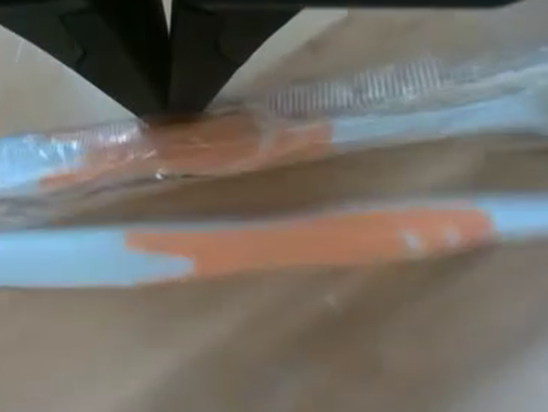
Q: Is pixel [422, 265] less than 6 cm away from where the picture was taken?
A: no
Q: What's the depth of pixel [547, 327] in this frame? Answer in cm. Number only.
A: 7.3
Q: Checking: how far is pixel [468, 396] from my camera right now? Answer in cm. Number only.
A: 7.1
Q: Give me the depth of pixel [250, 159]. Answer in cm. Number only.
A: 9.4
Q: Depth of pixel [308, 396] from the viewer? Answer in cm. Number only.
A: 7.3
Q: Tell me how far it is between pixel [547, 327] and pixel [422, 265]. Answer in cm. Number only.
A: 1.8
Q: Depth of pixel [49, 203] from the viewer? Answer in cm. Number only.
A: 9.7
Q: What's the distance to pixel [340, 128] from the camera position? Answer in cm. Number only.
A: 9.4
